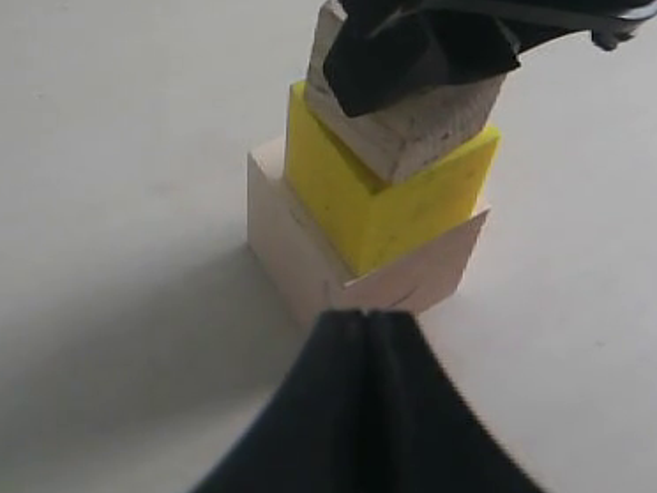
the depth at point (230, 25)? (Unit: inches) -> 21.1 in
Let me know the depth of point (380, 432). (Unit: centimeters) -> 9.5 cm
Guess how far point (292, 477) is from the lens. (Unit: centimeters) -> 7.9 cm
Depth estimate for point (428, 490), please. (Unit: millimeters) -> 77 mm
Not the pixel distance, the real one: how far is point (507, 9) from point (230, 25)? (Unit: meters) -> 0.329 m
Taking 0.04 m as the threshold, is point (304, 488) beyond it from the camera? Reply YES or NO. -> YES
